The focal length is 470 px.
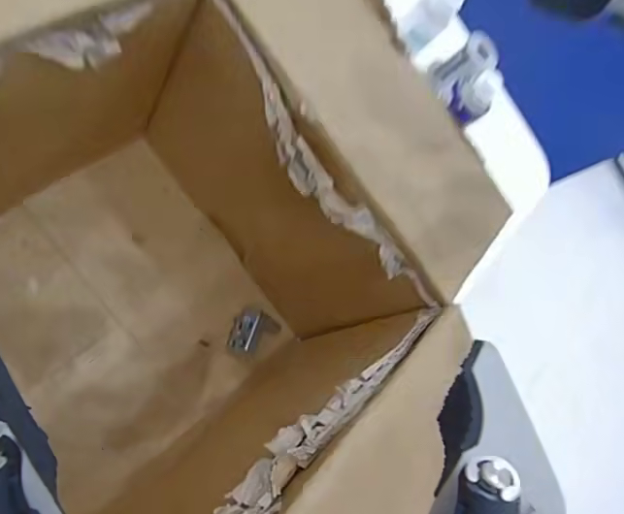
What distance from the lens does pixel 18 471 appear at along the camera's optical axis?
0.068 meters

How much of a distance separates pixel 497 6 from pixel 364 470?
40.88 inches

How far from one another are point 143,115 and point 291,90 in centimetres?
13.7

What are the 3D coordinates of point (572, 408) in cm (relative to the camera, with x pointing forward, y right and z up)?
(173.3, 93.7, -54.5)

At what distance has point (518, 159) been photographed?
670 millimetres

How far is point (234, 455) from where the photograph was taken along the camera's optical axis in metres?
0.251

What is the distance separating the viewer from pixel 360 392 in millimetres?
246

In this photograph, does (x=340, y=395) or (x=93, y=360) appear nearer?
(x=340, y=395)

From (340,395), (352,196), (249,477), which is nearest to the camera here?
(249,477)

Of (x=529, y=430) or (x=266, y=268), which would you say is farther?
(x=266, y=268)

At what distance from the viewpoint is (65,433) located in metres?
0.278

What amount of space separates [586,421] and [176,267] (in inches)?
73.92

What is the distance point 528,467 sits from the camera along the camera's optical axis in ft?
0.294

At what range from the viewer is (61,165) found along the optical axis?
31.2 centimetres

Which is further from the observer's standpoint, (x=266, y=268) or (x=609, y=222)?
(x=609, y=222)

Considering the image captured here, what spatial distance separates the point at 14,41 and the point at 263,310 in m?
0.257

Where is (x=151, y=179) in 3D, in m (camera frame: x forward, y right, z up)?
(0.374, -0.129, 0.063)

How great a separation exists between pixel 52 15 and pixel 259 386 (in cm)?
26.2

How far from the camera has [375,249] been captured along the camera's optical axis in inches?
11.59

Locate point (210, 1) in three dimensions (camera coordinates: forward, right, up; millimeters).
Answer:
(272, -57, 142)

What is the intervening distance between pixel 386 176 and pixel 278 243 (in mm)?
97

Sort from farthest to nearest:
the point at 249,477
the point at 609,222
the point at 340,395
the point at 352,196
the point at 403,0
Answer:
the point at 609,222 > the point at 403,0 > the point at 352,196 > the point at 340,395 > the point at 249,477

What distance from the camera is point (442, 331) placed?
0.276 metres
